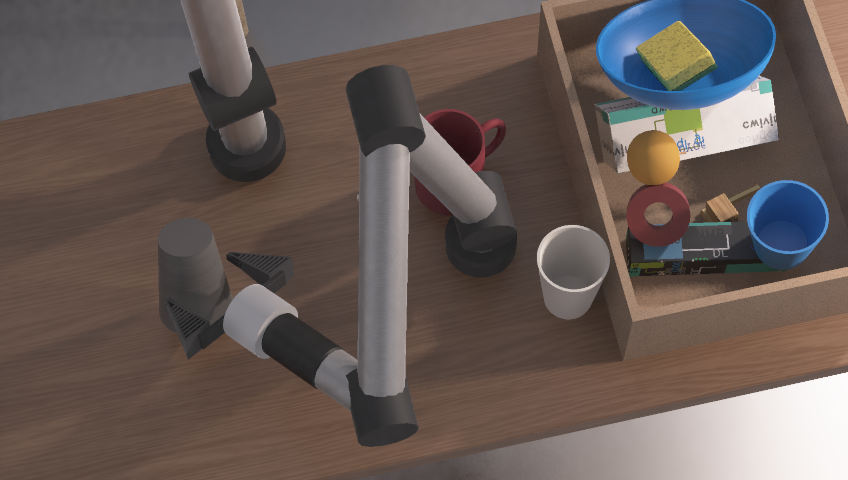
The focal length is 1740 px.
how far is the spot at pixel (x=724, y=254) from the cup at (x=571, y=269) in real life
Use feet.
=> Around 0.6 ft.
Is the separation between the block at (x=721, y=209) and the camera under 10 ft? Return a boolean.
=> True
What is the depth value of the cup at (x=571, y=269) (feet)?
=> Around 6.4 ft.
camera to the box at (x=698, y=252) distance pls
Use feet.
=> Around 6.3 ft.
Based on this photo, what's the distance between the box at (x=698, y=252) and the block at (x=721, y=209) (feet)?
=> Around 0.2 ft.
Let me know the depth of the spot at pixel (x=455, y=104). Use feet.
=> Around 6.8 ft.
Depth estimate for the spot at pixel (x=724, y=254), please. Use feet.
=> Around 6.3 ft.
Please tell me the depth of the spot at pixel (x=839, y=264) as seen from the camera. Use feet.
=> Around 6.4 ft.
